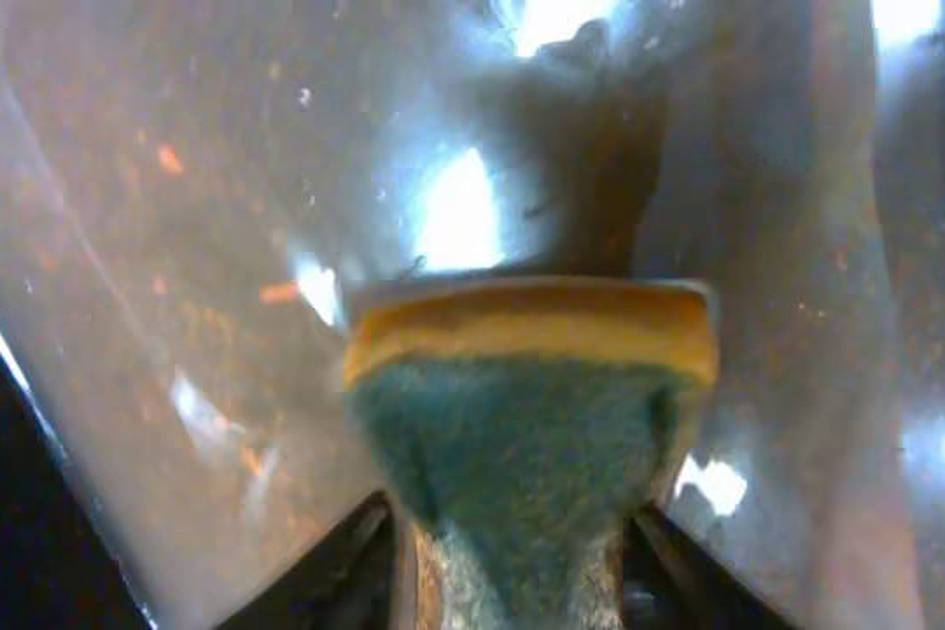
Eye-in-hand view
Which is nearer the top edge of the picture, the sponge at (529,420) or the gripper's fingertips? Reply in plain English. The sponge at (529,420) is closer to the top edge than the gripper's fingertips.
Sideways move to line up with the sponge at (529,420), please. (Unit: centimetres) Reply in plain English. To line the gripper up with the sponge at (529,420), it needs to move 0.3 cm to the right.
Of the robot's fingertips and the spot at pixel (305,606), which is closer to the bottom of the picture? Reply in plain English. The spot at pixel (305,606) is nearer the bottom of the picture than the robot's fingertips.
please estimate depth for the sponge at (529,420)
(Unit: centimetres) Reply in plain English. From where the picture was taken, the sponge at (529,420) is about 7.9 cm away.
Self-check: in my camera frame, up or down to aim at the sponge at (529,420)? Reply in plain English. To line up on the sponge at (529,420), the camera view shows the gripper should go up.
